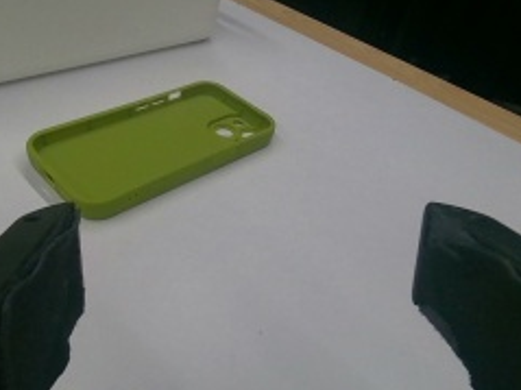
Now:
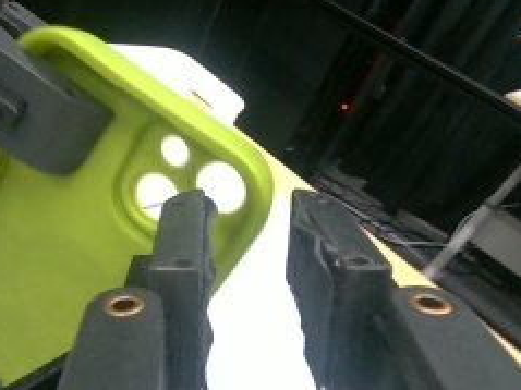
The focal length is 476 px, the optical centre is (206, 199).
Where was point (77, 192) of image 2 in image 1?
out of view
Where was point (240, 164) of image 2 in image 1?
moved
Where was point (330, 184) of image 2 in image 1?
hidden
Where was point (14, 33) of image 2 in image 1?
moved
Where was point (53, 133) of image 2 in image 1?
out of view
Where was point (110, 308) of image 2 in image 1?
on the gripper
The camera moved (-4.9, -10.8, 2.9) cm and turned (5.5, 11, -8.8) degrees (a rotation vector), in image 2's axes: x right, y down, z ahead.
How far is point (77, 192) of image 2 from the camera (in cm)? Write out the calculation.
Same point in image 1: out of view, so can't triangulate
Depth ≈ 12.4 cm
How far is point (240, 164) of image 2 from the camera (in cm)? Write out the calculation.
Same point in image 1: it moved, so can't triangulate
Depth ≈ 9.9 cm
